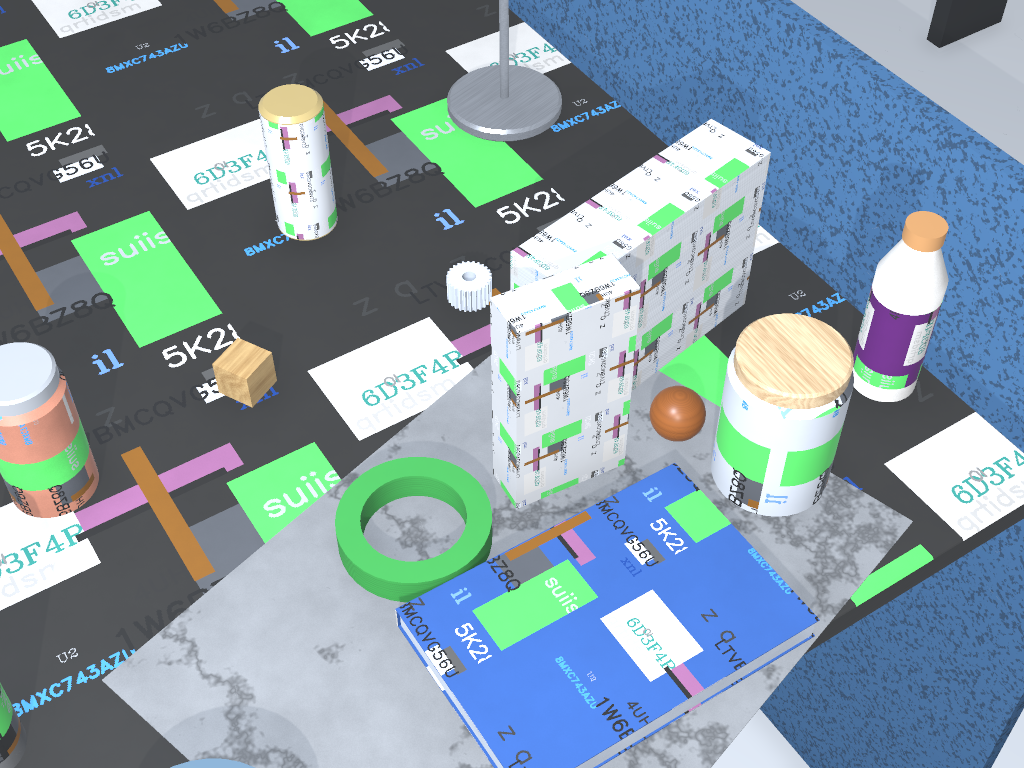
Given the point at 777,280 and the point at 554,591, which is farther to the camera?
the point at 777,280

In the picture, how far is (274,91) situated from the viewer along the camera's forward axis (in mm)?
1142

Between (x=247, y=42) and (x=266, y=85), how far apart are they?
0.263 ft

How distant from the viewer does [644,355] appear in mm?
1076

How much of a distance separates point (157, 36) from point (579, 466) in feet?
2.373

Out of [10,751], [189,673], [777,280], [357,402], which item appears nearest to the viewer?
[10,751]

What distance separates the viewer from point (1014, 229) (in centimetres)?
111.8

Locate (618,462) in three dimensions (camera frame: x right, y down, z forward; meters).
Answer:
(0.080, 0.059, 1.039)

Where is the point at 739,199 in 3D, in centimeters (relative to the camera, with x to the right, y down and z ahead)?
(17.3, -14.0, 104.8)

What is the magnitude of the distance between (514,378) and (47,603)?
36.5 cm

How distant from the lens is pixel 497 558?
3.156ft

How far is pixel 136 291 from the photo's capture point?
3.853 feet

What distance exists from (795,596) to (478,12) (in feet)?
2.568

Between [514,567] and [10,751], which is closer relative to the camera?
[10,751]

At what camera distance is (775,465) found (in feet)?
3.158

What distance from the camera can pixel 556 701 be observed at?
2.910 ft

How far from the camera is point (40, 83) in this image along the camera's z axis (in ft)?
4.513
